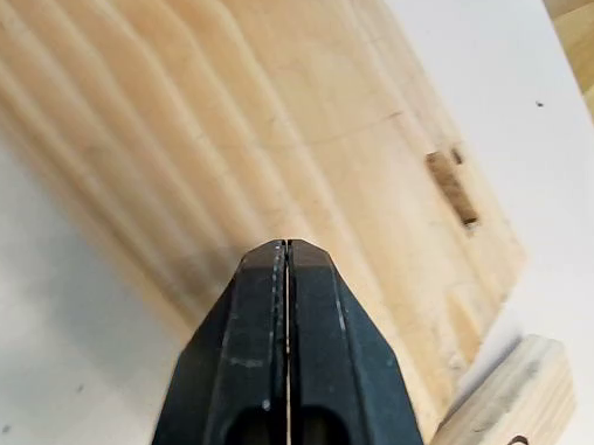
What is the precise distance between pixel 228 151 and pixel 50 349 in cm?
7.2

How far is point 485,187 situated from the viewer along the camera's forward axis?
0.170 metres

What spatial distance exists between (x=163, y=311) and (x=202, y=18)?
0.087 meters

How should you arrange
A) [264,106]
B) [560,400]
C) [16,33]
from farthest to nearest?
[560,400], [264,106], [16,33]

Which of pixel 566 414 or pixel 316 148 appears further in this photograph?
pixel 566 414

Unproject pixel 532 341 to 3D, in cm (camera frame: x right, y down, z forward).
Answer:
(13.0, 6.6, 20.0)

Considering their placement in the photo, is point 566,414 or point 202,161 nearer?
point 202,161

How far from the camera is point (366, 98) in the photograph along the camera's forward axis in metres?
0.137

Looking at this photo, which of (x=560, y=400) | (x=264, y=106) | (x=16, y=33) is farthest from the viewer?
(x=560, y=400)

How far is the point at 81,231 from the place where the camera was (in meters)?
0.091

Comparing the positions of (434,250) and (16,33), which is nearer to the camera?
(16,33)

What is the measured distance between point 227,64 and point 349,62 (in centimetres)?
4.8

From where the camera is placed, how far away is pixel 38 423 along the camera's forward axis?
84 mm

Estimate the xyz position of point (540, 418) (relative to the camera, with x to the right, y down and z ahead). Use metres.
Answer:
(0.121, 0.098, 0.178)

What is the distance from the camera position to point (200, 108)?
4.16 inches

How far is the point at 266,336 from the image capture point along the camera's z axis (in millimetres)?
60

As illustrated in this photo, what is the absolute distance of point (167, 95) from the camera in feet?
0.332

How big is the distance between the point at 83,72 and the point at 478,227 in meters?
0.156

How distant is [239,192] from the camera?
0.351 ft

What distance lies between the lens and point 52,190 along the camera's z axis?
0.089 metres

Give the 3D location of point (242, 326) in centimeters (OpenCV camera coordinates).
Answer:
(-1.0, 1.8, 6.2)
